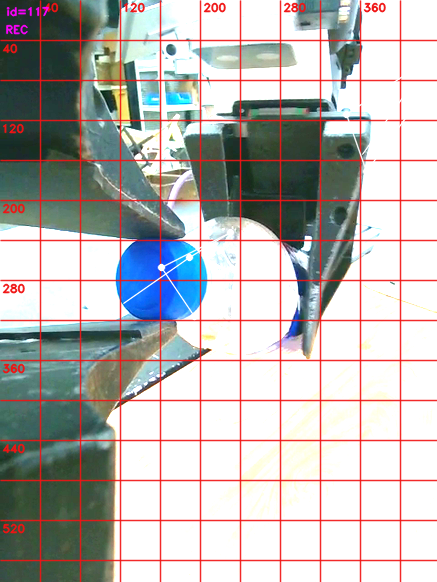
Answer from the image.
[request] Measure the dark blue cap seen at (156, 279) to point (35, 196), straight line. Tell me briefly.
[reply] The distance is about 4.9 cm.
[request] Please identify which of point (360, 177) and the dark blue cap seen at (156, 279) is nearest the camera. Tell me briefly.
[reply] The dark blue cap seen at (156, 279), by the look of it.
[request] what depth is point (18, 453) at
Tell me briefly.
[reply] 3.0 cm, roughly.
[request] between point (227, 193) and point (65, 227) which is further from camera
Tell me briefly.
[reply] My answer is point (227, 193).
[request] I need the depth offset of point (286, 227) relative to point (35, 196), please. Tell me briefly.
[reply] 14.0 cm more distance.
